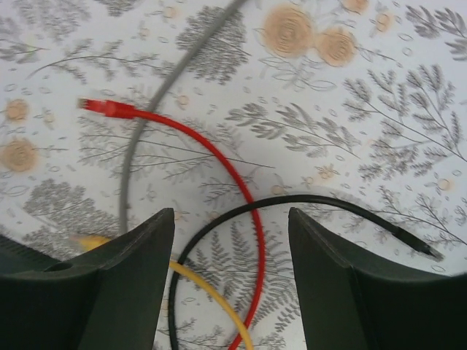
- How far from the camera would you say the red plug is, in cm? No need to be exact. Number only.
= 22
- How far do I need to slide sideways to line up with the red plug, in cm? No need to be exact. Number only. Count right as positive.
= -9
